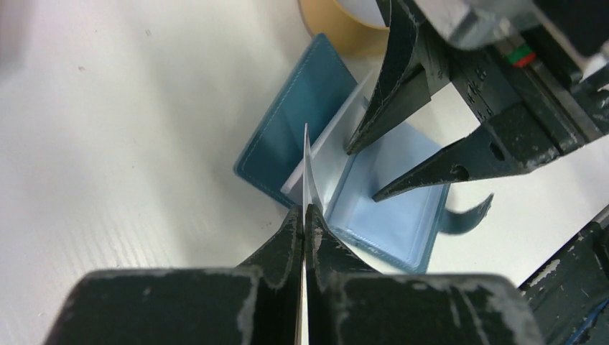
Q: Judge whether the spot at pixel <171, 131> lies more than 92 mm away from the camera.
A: Yes
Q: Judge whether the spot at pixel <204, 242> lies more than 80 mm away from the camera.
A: Yes
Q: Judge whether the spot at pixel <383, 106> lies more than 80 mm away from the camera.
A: Yes
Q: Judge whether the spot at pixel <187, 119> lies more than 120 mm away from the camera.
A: Yes
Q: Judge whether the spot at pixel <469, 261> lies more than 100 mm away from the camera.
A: Yes
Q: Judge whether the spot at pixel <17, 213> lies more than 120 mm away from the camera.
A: Yes
